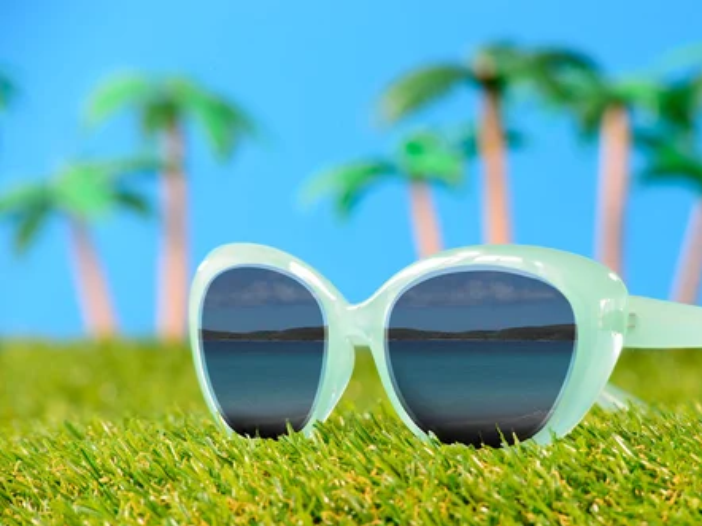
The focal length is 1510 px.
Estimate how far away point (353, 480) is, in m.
0.439
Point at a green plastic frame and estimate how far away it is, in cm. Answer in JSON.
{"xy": [561, 272], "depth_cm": 44.8}
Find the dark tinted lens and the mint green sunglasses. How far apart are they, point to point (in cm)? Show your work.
Dark tinted lens: at (480, 355), depth ≈ 45.6 cm
Mint green sunglasses: at (442, 340), depth ≈ 46.1 cm
Offset in the image plane ≈ 1.2 cm
Depth offset = 46.1 − 45.6 = 0.5 cm
Distance = √(offset in the image plane² + depth offset²) = √(1.2² + 0.5²) = 1.3 cm
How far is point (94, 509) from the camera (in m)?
0.443
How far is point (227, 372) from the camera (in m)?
0.499
